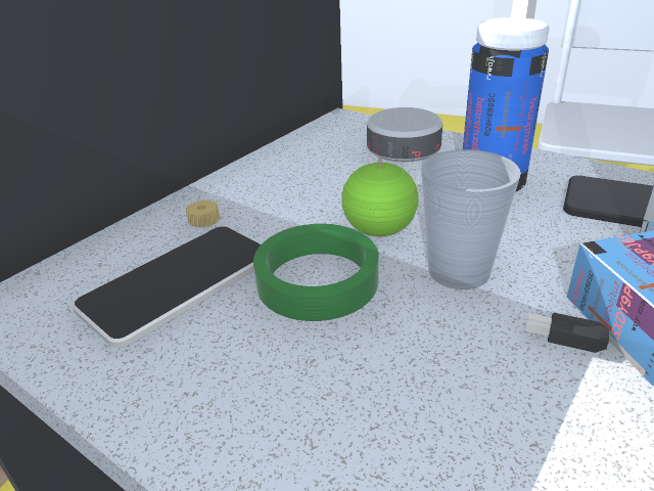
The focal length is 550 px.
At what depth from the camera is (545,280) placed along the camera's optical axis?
42.1 centimetres

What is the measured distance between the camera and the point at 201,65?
21.71 inches

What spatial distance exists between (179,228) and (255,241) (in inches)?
3.41

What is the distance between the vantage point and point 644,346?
331mm

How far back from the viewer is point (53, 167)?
458 millimetres

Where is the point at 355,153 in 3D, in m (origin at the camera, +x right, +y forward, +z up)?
(0.032, 0.633, 0.105)

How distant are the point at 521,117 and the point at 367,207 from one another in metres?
0.17

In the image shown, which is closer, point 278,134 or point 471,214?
point 471,214

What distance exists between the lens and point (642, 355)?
0.33 meters

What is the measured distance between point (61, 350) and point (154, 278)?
0.08 m

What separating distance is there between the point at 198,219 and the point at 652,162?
4.864 ft

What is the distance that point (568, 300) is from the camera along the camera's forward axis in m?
0.40

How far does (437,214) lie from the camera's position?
0.39m

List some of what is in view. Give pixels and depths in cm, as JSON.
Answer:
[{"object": "jar", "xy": [506, 89], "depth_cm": 47.2}, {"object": "cup", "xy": [466, 214], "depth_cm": 37.2}, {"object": "phone", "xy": [167, 286], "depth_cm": 42.1}, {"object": "gear", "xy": [202, 214], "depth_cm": 50.2}]

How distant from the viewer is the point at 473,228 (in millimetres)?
379

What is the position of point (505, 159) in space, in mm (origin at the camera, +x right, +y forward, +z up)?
(129, 399, 62)

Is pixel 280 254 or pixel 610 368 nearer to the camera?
pixel 610 368

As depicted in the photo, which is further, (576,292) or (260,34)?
(260,34)
